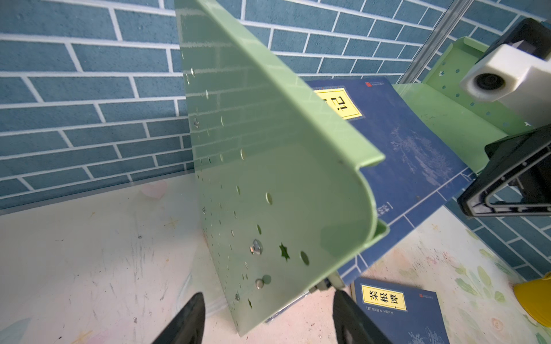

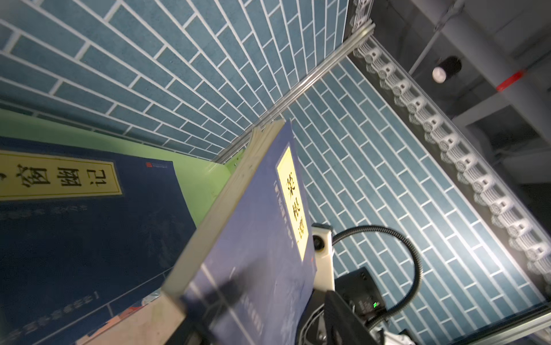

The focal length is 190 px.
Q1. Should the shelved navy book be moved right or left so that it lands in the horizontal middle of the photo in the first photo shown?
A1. Left

